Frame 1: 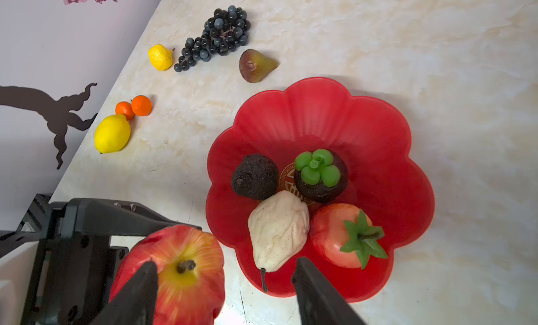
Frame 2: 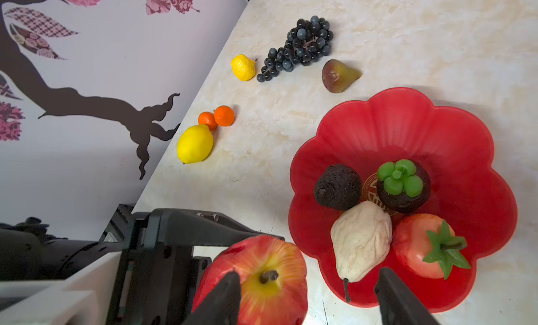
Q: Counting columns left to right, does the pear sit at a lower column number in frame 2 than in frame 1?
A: no
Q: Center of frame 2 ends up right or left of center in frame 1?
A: left
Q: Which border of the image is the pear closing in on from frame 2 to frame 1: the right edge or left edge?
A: left edge
